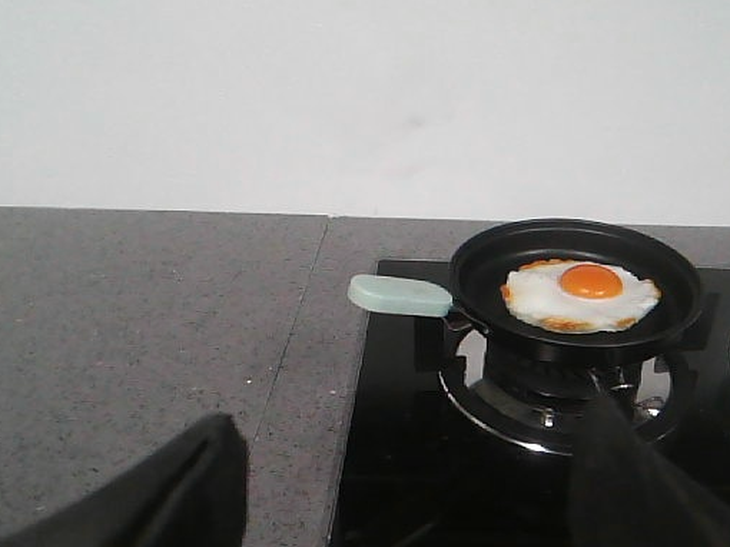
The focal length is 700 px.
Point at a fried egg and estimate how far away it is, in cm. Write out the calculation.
Location: (581, 294)
Edge pixels: (503, 296), (660, 296)
Size in pixels = 660 - 503 = 157 px
Physical size: about 10.5 cm
Depth = focal length * physical size / size in pixels = 700 * 10.5 / 157 = 46.8 cm
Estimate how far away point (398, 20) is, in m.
0.636
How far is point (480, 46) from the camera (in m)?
0.646
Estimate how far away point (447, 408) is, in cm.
48.3
